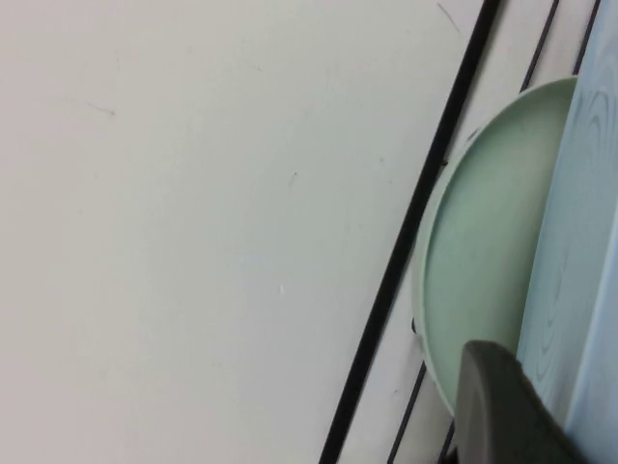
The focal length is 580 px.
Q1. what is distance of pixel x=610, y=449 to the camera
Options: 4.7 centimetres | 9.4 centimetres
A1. 9.4 centimetres

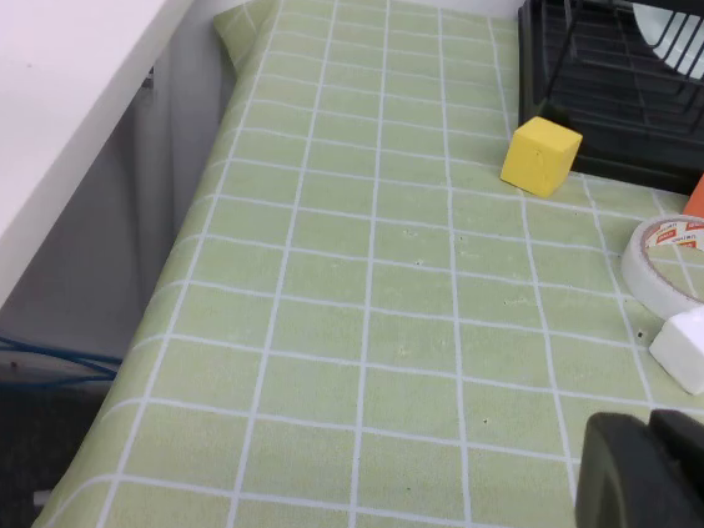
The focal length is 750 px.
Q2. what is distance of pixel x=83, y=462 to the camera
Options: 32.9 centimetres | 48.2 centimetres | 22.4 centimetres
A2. 32.9 centimetres

